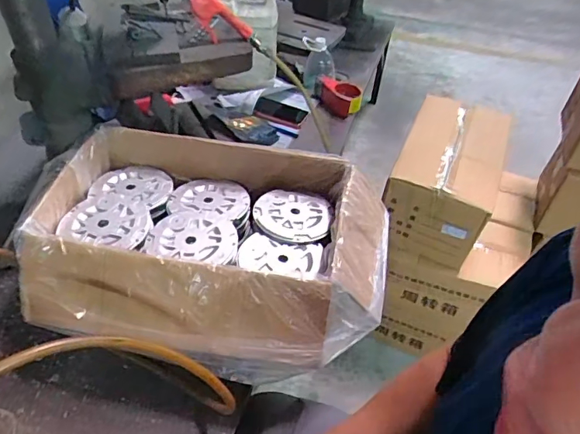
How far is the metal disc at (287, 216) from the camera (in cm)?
77.1
